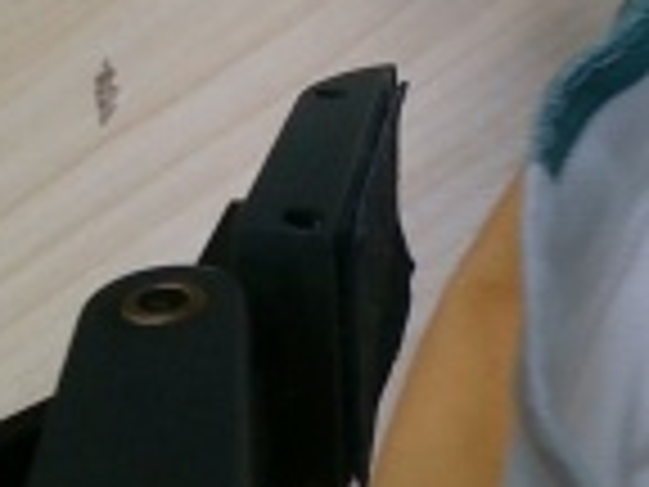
* **shallower of pixel <615, 475> and pixel <11, 272>:** pixel <615, 475>
* **camera depth of pixel <434, 124> (cm):** 20.7
* **camera depth of pixel <69, 83> (cm):** 24.6
* **pixel <205, 205> z distance from camera (cm):** 22.4
